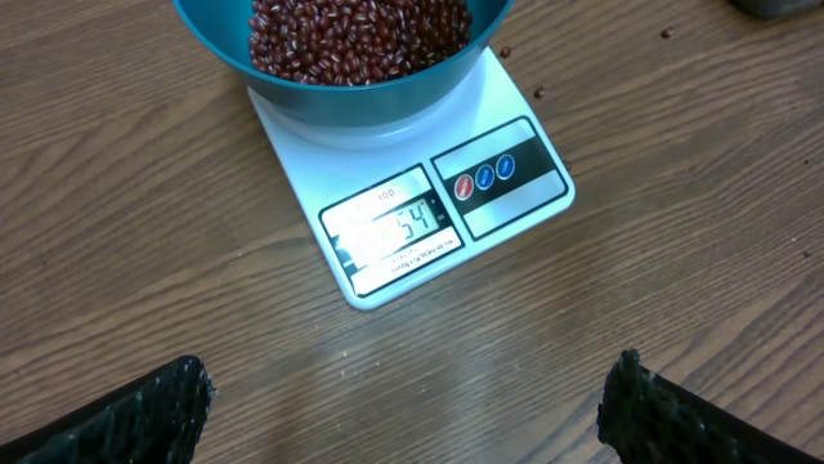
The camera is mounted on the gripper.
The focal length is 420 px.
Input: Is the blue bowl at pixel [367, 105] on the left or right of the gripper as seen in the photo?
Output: left
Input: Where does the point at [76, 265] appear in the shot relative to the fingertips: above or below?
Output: above
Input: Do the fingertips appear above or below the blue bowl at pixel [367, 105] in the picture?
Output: below
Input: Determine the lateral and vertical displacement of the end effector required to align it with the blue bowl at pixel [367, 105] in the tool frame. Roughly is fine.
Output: 20 mm to the left, then 41 mm up
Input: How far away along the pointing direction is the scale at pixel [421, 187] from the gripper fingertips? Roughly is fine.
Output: 161 mm
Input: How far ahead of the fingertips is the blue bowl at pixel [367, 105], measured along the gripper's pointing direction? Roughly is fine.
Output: 123 mm
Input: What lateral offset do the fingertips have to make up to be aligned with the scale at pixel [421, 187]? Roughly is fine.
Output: 5 mm to the right
